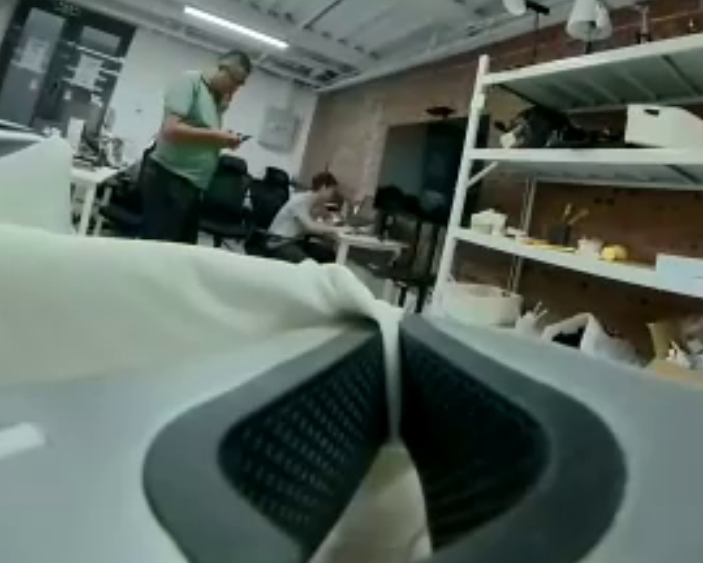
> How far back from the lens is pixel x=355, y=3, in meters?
Pixel x=355, y=3 sits about 3.01 meters away.
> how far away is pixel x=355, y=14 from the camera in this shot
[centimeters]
Maybe 325 centimeters.
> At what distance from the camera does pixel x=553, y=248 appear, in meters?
The camera is 1.52 meters from pixel x=553, y=248.
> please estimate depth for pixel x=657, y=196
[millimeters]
Roughly 1585 millimeters from the viewpoint.
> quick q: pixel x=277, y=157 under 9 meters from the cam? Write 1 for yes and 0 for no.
1
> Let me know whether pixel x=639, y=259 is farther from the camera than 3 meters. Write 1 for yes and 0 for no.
0
